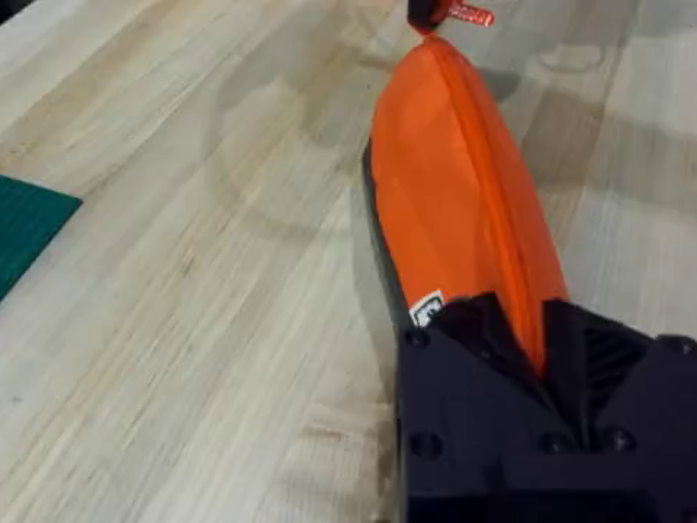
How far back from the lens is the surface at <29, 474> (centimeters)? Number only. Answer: 24.8
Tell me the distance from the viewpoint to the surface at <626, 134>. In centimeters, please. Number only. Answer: 34.9
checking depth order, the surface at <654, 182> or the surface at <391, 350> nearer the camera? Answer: surface at <391, 350>
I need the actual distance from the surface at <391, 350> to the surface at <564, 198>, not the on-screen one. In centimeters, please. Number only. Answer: 14.9
